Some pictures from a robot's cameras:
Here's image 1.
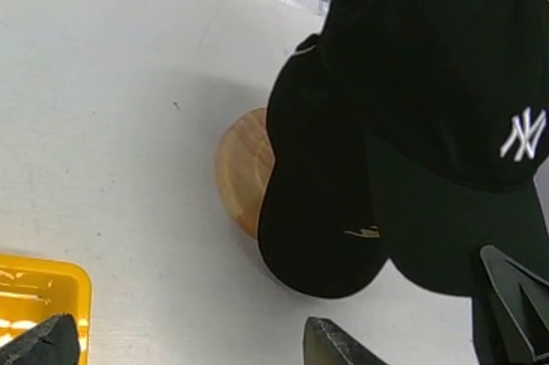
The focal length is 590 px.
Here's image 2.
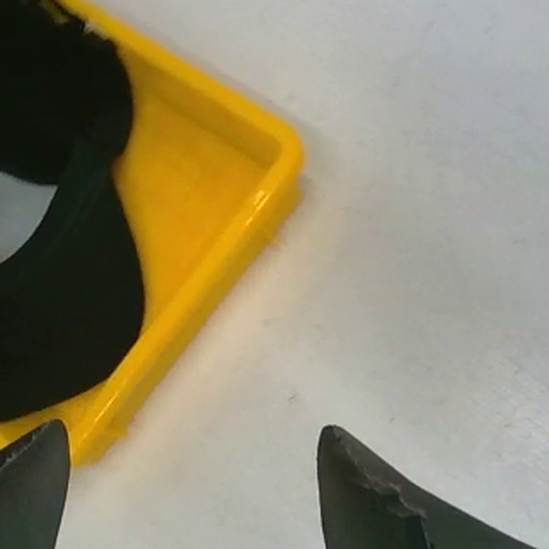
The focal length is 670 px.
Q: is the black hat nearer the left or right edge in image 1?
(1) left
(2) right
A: 2
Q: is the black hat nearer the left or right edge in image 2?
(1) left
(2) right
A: 1
